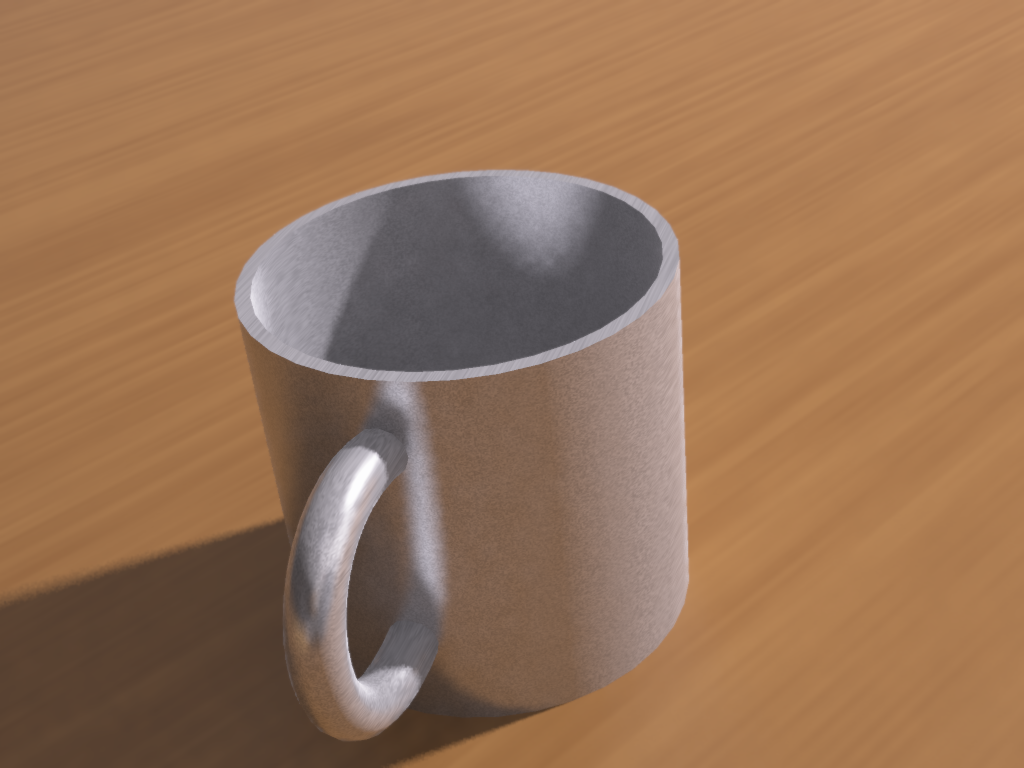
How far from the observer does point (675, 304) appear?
0.249 metres

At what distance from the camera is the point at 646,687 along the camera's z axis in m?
0.267

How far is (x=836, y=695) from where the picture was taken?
261 millimetres

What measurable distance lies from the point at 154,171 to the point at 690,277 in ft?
0.721

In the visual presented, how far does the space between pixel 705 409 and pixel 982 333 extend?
8.1 cm

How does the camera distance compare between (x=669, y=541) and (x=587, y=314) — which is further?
(x=587, y=314)

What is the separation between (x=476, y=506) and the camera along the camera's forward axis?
0.237m

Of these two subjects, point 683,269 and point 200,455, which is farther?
point 683,269

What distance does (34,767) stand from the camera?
0.866 feet

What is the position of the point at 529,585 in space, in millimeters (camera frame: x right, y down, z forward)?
(3, 36, 248)

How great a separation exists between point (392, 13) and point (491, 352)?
14.91 inches

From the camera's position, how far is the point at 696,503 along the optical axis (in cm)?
31.4

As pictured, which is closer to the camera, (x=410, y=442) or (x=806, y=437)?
(x=410, y=442)

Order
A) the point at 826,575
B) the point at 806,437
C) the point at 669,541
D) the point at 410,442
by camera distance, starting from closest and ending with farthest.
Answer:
the point at 410,442 → the point at 669,541 → the point at 826,575 → the point at 806,437

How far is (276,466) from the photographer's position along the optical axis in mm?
261

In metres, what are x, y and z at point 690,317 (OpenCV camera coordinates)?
(0.050, -0.019, 0.385)

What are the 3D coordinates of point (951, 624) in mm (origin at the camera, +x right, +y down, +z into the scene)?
(88, 48, 274)

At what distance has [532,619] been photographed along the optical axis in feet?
0.827

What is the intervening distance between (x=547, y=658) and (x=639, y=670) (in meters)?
0.023

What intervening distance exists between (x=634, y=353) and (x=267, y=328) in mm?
76

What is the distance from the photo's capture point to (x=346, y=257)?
0.290 meters

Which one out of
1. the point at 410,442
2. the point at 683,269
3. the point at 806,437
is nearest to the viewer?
the point at 410,442

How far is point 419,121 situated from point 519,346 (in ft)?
0.785
